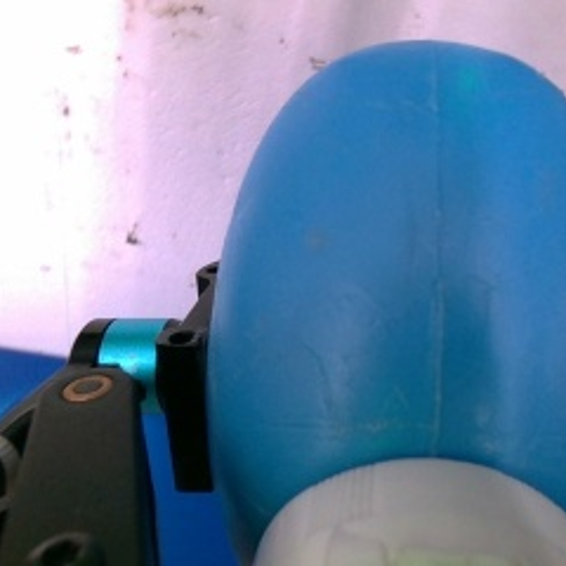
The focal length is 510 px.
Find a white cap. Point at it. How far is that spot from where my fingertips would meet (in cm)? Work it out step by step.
Where the fingertips would meet: at (390, 312), depth ≈ 11.2 cm
White cap: at (423, 512), depth ≈ 5.5 cm
Ahead = object depth - fingertip depth = 5.5 - 11.2 = -5.7 cm
Right of the fingertips ≈ -0.2 cm
Down from the fingertips ≈ 1.8 cm
Total distance = √(ahead² + right² + down²) = √((-5.7)² + (-0.2)² + 1.8²) = 6.0 cm
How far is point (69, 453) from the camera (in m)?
0.062
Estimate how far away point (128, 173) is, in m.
0.281
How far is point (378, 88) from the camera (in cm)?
7.8
